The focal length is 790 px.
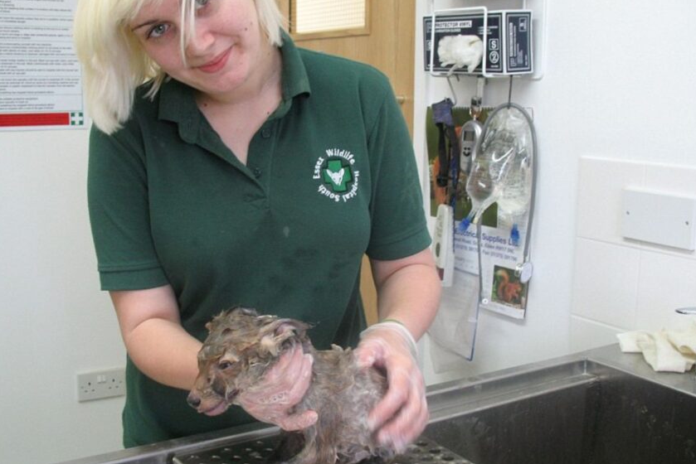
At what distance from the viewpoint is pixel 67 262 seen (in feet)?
7.72

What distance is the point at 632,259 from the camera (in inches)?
61.2

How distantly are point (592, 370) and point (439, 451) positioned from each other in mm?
494

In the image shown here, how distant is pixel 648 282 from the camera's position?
1.53 meters

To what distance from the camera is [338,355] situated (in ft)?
3.04

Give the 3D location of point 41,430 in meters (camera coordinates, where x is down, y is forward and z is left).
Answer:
(0.60, 2.39, 0.93)

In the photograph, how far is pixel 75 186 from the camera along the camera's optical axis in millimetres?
2340

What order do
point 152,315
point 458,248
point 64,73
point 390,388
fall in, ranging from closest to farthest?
point 390,388
point 152,315
point 458,248
point 64,73

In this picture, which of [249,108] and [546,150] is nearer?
[249,108]

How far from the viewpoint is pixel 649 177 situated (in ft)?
4.94

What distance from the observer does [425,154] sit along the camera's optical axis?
2030 millimetres

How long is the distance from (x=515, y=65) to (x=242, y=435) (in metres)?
1.01

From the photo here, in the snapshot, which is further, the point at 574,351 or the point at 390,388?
the point at 574,351

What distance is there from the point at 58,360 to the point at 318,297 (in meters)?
1.50

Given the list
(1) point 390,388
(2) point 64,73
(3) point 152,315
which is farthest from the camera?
(2) point 64,73

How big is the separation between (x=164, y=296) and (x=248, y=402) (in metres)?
0.37

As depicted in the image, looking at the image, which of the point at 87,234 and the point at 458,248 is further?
the point at 87,234

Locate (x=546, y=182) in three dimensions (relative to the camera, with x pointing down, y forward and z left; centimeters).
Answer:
(-11, 172, -43)

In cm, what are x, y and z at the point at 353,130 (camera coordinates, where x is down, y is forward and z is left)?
(-15, 117, -1)

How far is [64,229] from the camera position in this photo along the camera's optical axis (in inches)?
92.0

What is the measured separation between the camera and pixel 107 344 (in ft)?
8.02

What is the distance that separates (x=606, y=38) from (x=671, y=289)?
50 cm

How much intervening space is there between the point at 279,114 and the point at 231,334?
0.41 metres
